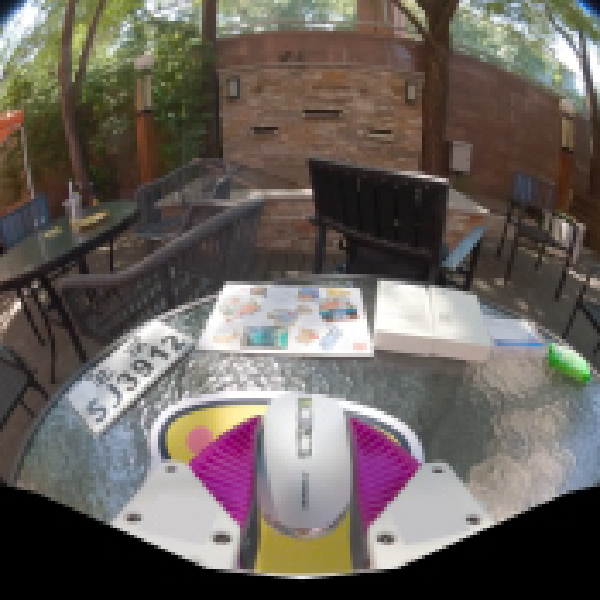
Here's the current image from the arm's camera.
Q: Which is closest to the camera between the spot at (x=313, y=372) and the spot at (x=125, y=135)?
A: The spot at (x=313, y=372)
Q: The spot at (x=152, y=138) or the spot at (x=502, y=132), farther from camera?
A: The spot at (x=502, y=132)
Q: What's the 3D distance the spot at (x=502, y=132) to the spot at (x=296, y=190)?
A: 371cm
